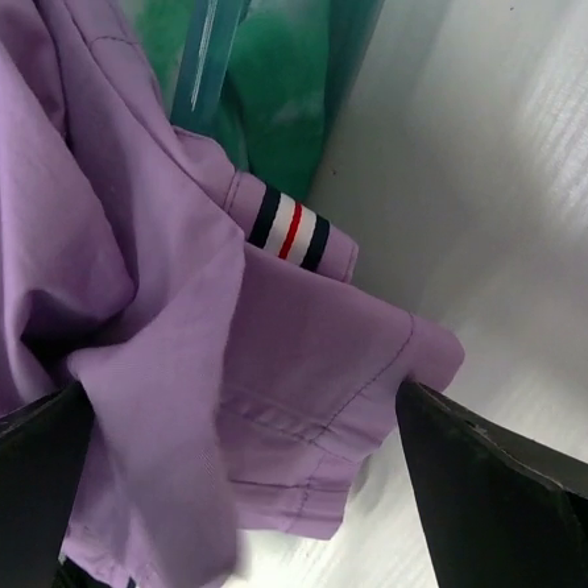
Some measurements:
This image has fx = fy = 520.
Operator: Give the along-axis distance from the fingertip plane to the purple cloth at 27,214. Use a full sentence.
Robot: Moving straight along its axis, the tool tip reaches the level of the purple cloth after 1.2 centimeters.
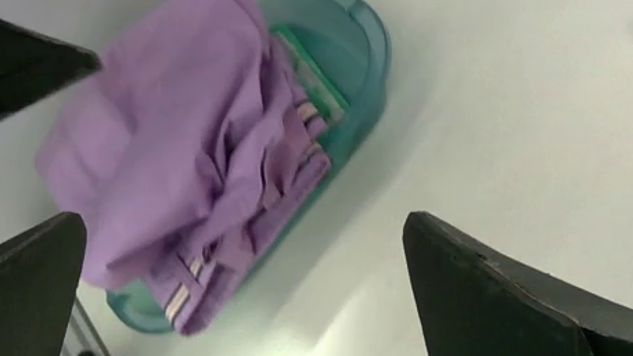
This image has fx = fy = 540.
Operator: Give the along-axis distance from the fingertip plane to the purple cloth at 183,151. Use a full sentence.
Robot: Moving straight along its axis, the tool tip reaches the level of the purple cloth after 20.6 centimeters.
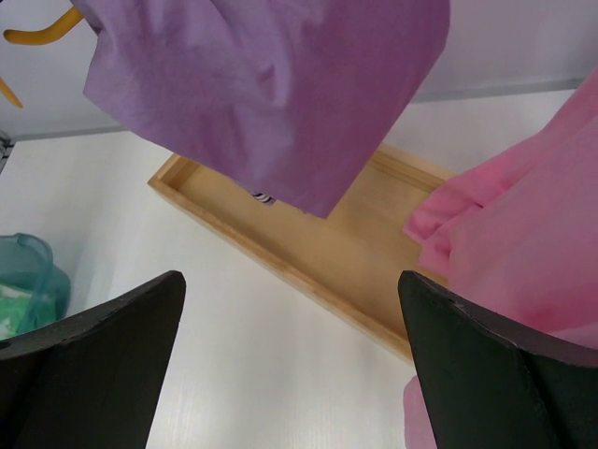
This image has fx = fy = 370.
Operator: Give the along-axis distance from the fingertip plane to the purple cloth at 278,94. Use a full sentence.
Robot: Moving straight along its axis, the tool tip reaches the level of the purple cloth at 278,94 after 14.0 centimeters.
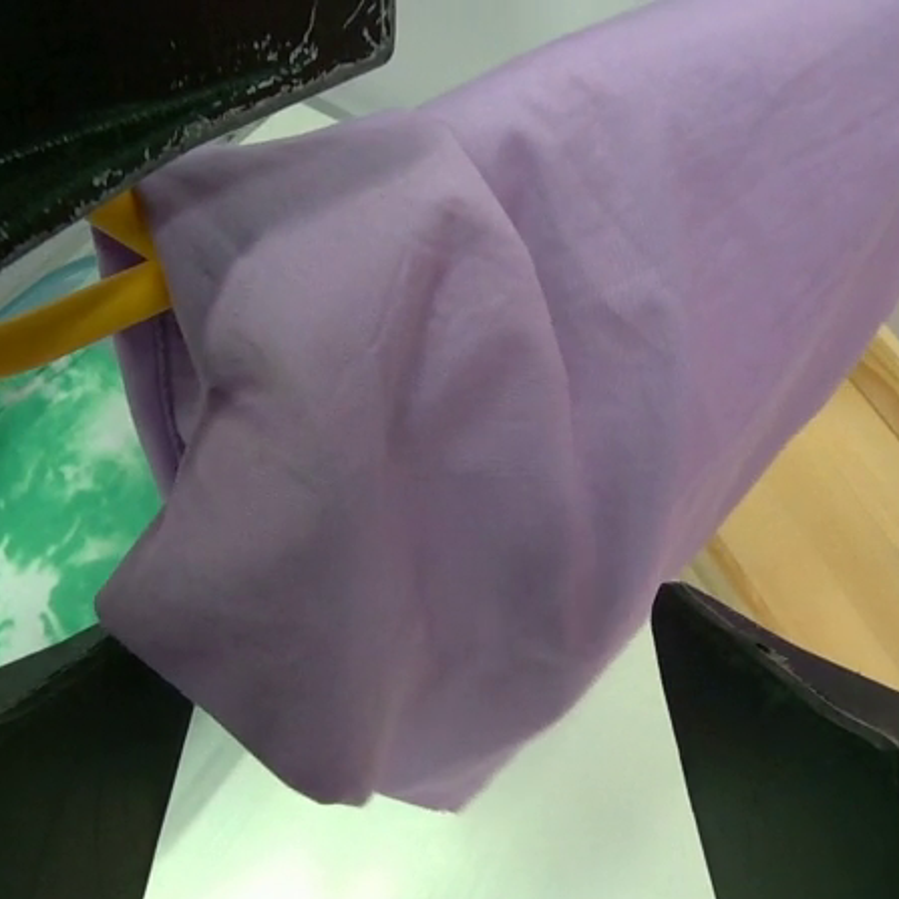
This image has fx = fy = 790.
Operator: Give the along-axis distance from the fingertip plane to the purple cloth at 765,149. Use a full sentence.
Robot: Moving straight along its axis, the tool tip reaches the level of the purple cloth after 7.5 centimeters.
